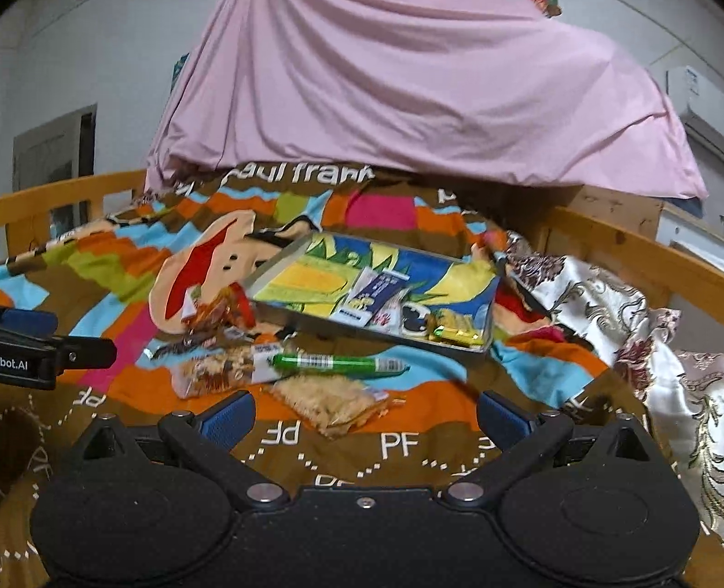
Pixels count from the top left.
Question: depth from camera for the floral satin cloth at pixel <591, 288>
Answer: About 41.5 centimeters.

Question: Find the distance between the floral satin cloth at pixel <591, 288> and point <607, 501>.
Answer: About 47.1 centimeters.

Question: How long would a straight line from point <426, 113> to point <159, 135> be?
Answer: About 78.8 centimeters.

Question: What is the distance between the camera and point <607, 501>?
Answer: About 4.2 centimeters.

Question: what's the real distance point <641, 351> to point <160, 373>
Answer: About 48.3 centimeters.

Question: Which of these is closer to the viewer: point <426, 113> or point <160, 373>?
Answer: Point <160, 373>.

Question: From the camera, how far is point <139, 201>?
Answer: About 71.5 centimeters.

